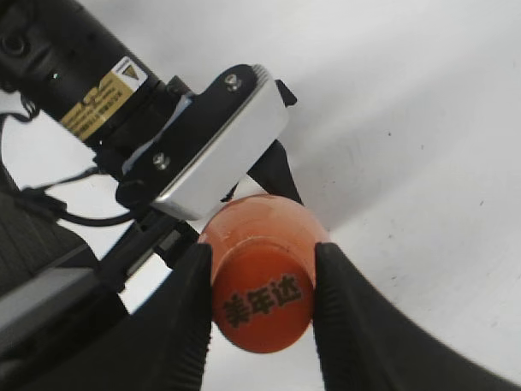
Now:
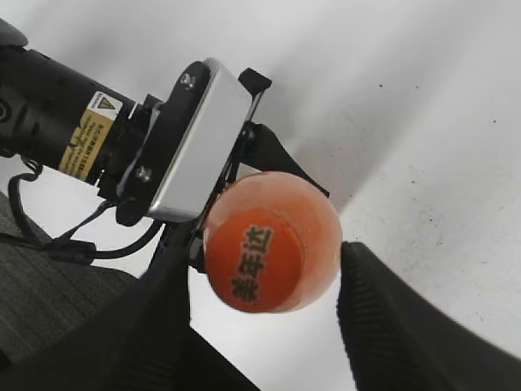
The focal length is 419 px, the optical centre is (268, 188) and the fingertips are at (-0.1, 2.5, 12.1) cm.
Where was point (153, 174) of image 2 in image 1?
[171, 164]
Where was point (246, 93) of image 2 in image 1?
[285, 113]
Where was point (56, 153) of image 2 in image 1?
[63, 105]
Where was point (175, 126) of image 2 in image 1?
[207, 123]
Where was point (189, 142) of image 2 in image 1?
[217, 144]
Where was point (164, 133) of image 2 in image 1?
[193, 127]
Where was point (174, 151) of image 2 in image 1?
[200, 149]
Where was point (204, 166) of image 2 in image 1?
[224, 173]
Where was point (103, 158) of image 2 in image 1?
[110, 126]
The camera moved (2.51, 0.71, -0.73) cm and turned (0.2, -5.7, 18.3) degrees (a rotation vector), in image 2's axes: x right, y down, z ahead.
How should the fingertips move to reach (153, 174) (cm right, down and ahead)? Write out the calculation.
In image 1: (171, 164)
Lens distortion: small
With the camera's turn undone = (171, 164) rotated by (-0.2, 5.7, -18.3) degrees = (211, 190)
Parallax in x = 211 − 153 = 58 px
Pixels from centre = 211 − 268 = -57 px
Depth = (focal length × move right − pixels from centre × move ahead) / parallax = (419 × 2.51 − (-57) × (-0.73)) / 58 = (1051.69 − 41.61) / 58 = 1010.08 / 58 = 17.4 cm
Right of the camera = (x − centre x) × depth / focal length = (153 − 268) × 17.4 / 419 = -4.8 cm
Down from the camera = (y − centre y) × depth / focal length = (174 − 188) × 17.4 / 419 = -0.6 cm
Offset = (right, down, depth) − fingertips = (-4.8, -0.6, 17.4) − (-0.1, 2.5, 12.1) = (-4.7, -3.1, 5.3) cm
Would the fingertips close on that exact spot? no
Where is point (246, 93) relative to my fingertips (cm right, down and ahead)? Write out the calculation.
In image 1: (285, 113)
Lens distortion: small
With the camera's turn undone = (285, 113) rotated by (-0.2, 5.7, -18.3) degrees = (302, 106)
Parallax in x = 302 − 246 = 56 px
Pixels from centre = 302 − 268 = 34 px
Depth = (focal length × move right − pixels from centre × move ahead) / parallax = (419 × 2.51 − 34 × (-0.73)) / 56 = (1051.69 − (-24.82)) / 56 = 1076.51 / 56 = 19.2 cm
Right of the camera = (x − centre x) × depth / focal length = (246 − 268) × 19.2 / 419 = -1.0 cm
Down from the camera = (y − centre y) × depth / focal length = (93 − 188) × 19.2 / 419 = -4.4 cm
Offset = (right, down, depth) − fingertips = (-1.0, -4.4, 19.2) − (-0.1, 2.5, 12.1) = (-0.9, -6.9, 7.1) cm
Would the fingertips close on that exact spot? no
